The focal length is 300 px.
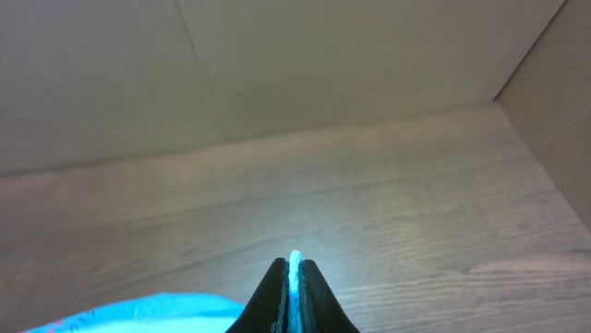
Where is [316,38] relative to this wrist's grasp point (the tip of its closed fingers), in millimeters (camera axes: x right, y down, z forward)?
(41, -257, 430)

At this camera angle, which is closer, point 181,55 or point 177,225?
point 181,55

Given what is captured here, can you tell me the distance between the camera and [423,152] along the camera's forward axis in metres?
0.69

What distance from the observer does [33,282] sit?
59.0 cm

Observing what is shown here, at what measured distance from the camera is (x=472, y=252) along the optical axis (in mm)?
560

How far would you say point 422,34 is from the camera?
550mm

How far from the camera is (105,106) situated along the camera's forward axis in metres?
0.59

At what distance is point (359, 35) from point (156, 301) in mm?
610

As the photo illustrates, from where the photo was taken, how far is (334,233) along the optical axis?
601 millimetres

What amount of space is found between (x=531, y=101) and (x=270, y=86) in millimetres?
560

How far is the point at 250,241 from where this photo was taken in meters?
0.60

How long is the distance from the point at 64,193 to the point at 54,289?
0.734 feet

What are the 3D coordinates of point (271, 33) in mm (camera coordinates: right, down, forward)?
(-35, -222, 505)

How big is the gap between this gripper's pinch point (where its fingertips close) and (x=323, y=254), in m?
0.51

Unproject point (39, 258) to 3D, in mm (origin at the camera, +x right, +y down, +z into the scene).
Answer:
(-528, 194, 617)

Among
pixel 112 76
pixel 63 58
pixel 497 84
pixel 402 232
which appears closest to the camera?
pixel 63 58

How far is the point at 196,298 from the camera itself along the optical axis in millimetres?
551

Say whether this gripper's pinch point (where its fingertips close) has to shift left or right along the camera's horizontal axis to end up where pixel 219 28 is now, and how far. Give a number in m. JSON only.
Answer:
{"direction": "left", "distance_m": 0.119}

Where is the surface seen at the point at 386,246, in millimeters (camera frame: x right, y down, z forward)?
(182, 157, 579)

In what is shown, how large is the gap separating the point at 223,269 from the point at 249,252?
0.192 ft

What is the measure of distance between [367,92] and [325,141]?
15.0 cm

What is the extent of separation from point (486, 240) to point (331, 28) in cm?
49.0

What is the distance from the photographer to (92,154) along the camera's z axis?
699mm

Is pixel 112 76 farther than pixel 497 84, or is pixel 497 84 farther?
pixel 497 84

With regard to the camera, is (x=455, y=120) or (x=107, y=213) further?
(x=455, y=120)

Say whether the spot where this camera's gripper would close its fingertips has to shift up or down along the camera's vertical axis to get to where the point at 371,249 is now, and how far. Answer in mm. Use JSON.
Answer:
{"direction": "down", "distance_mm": 127}

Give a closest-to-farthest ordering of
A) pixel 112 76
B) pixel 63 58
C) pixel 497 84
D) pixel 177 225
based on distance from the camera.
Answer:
pixel 63 58 < pixel 112 76 < pixel 177 225 < pixel 497 84
